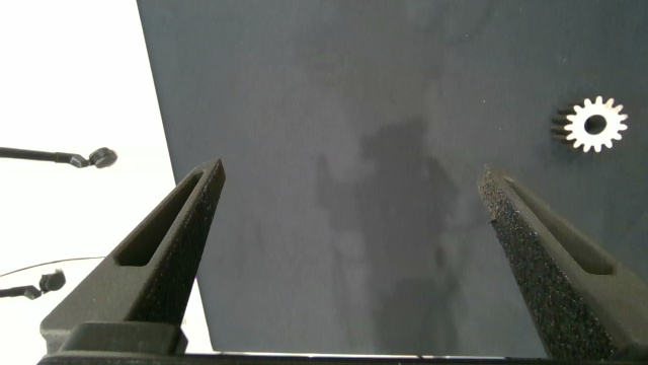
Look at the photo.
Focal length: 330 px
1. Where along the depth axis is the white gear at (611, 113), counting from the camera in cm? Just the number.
25.2
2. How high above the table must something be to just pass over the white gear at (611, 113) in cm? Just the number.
2.6
